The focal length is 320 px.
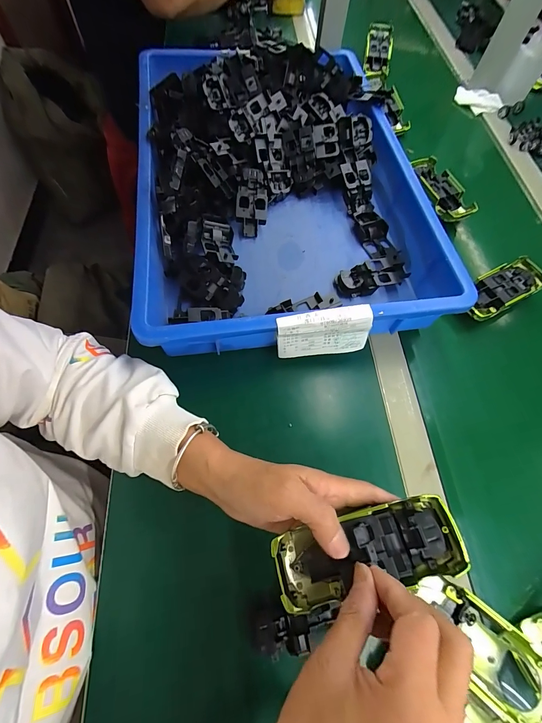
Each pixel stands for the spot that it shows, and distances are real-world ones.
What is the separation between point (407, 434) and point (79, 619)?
1.151 ft

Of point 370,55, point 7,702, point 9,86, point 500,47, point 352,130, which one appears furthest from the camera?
point 9,86

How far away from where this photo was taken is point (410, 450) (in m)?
0.356

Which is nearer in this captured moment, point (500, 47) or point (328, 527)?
point (328, 527)

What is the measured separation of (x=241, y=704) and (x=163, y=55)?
86.7 cm

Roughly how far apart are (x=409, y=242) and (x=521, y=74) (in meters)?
0.529

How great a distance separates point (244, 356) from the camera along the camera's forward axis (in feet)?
1.297

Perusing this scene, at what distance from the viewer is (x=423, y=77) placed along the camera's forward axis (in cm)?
102.3

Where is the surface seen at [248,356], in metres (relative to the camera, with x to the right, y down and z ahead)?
(-0.028, -0.006, 0.396)

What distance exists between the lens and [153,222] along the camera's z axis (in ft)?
1.294

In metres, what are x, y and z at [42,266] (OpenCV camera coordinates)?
(-0.925, -0.385, 1.287)

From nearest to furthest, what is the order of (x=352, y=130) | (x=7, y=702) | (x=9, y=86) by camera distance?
1. (x=7, y=702)
2. (x=352, y=130)
3. (x=9, y=86)

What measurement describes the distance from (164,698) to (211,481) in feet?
0.656

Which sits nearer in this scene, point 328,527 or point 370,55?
point 328,527

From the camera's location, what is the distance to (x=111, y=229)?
1.366 meters

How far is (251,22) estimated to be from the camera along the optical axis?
2.430 feet

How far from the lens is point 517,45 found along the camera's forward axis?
0.615 meters

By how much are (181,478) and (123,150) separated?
3.629 ft

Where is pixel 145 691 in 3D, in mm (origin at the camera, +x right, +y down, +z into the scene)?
(-109, 285, 274)

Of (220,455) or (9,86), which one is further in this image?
(9,86)

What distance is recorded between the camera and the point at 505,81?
0.651m

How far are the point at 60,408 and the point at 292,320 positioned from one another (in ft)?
0.757

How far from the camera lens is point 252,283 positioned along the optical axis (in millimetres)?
425
